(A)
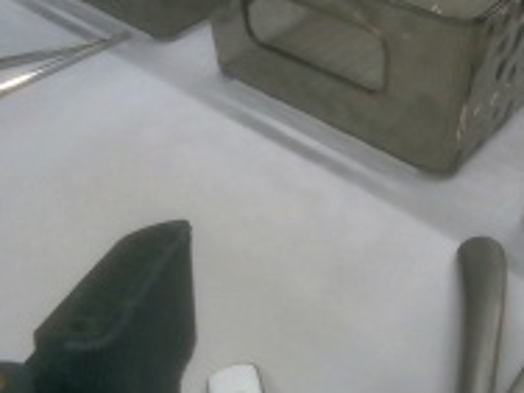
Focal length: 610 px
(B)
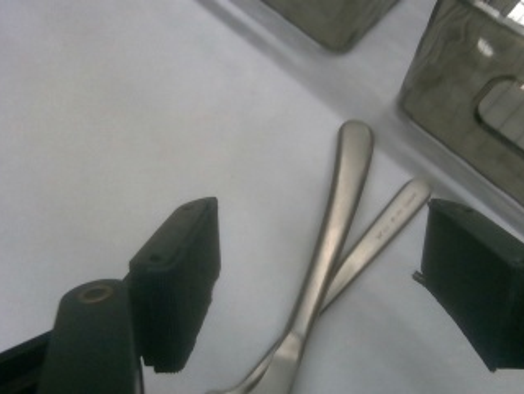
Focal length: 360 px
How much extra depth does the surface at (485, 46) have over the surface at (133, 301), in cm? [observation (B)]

Around 4 centimetres

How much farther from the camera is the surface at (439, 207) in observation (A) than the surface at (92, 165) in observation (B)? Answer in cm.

6 centimetres

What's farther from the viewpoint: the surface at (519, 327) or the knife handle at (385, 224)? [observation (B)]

The knife handle at (385, 224)

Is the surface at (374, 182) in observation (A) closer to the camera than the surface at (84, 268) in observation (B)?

No

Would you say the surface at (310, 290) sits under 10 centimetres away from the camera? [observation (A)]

No

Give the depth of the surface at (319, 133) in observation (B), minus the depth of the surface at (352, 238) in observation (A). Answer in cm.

-6 centimetres

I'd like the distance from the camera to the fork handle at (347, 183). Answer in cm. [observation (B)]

Around 17 centimetres

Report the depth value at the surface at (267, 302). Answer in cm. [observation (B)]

Around 16 centimetres

